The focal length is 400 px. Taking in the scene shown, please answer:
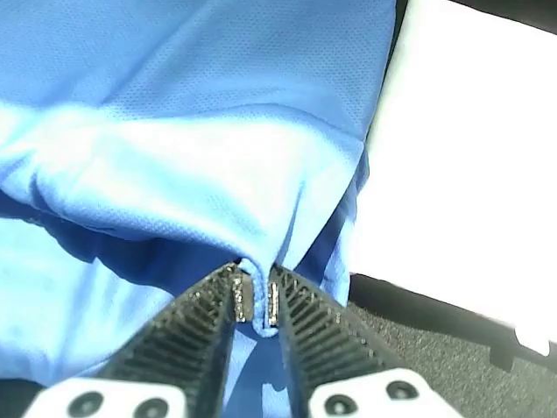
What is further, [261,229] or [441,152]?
[441,152]

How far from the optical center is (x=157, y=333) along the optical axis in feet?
0.310

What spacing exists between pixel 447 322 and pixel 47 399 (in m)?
0.194

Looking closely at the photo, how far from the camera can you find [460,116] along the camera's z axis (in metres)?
0.204

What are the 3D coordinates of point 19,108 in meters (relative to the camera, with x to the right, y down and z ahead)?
(-0.103, -0.040, 0.158)

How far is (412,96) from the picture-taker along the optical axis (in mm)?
202

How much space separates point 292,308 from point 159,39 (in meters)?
0.123

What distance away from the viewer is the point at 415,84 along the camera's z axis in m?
0.203

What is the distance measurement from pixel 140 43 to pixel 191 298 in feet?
0.370

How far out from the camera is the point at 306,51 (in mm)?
167

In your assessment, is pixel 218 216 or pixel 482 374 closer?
pixel 218 216

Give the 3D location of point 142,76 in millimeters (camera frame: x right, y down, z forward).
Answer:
(-55, -54, 161)

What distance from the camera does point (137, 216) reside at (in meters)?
0.142

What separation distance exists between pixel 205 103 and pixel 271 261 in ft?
0.235

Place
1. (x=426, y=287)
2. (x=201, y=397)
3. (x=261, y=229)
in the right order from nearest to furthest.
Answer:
(x=201, y=397) → (x=261, y=229) → (x=426, y=287)

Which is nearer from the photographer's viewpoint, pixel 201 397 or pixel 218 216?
pixel 201 397

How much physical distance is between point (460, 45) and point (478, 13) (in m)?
0.026

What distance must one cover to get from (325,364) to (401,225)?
0.124 m

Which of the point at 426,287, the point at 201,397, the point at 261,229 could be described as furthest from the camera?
the point at 426,287

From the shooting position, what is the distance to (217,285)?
118 mm

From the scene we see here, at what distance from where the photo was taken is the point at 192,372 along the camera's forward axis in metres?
0.086

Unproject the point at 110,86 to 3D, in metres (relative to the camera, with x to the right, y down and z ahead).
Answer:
(-0.068, -0.050, 0.161)

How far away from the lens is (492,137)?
206mm
